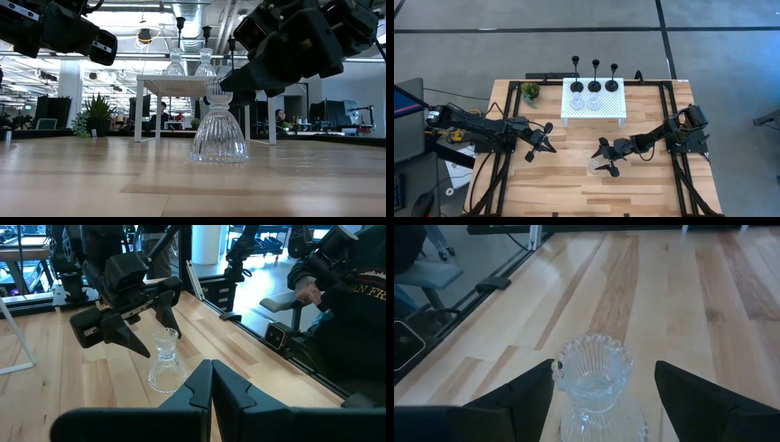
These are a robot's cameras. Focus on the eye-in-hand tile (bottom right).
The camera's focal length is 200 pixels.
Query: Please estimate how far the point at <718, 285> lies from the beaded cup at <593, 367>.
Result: 0.250 m or so.
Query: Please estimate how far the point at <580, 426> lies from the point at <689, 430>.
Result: 0.102 m or so.
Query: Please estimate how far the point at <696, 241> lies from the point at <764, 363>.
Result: 0.281 m or so.
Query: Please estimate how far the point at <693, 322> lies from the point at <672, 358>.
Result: 0.060 m or so.
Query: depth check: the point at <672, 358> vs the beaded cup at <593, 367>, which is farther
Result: That's the point at <672, 358>.
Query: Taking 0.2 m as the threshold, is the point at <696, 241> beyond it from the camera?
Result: Yes.
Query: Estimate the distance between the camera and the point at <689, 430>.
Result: Its depth is about 0.076 m.
